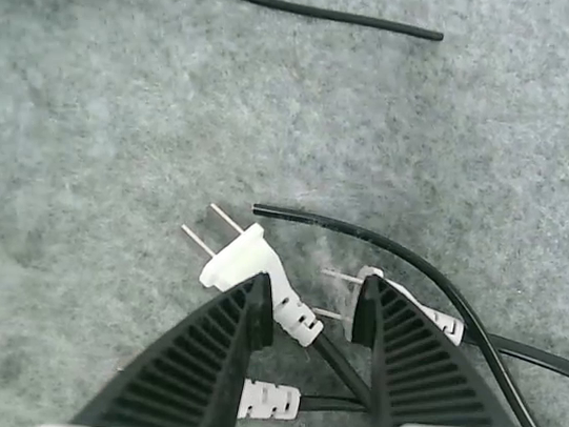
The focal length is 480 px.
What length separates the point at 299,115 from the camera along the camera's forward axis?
174mm

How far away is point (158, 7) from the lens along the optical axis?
0.17 m

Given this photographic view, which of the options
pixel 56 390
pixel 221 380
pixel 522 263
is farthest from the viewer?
pixel 522 263

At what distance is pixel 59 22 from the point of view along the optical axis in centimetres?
16.8

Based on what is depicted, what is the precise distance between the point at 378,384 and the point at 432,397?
0.01m

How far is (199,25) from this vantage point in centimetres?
17.6

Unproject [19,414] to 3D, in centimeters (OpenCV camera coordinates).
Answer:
(-7.8, 6.0, 14.4)

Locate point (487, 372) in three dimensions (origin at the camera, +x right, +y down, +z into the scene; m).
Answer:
(0.070, 0.055, 0.163)

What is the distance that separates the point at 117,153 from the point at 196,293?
0.05 metres

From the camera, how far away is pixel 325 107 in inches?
6.94

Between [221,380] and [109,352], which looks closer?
[221,380]

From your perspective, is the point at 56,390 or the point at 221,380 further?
the point at 56,390

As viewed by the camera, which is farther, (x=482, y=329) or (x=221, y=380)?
(x=482, y=329)

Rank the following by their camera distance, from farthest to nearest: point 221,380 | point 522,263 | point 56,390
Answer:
point 522,263, point 56,390, point 221,380

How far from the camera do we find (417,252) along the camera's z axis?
0.17 meters

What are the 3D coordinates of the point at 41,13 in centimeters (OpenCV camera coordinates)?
(-8.4, -6.9, 16.7)

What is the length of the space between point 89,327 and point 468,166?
0.14m

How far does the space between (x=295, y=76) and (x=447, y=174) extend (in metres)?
0.07

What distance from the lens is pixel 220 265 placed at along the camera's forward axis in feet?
0.47

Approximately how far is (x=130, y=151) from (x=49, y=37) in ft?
0.16

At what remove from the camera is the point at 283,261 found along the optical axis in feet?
0.55

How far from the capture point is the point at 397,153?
0.580ft

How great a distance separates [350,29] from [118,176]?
103 mm
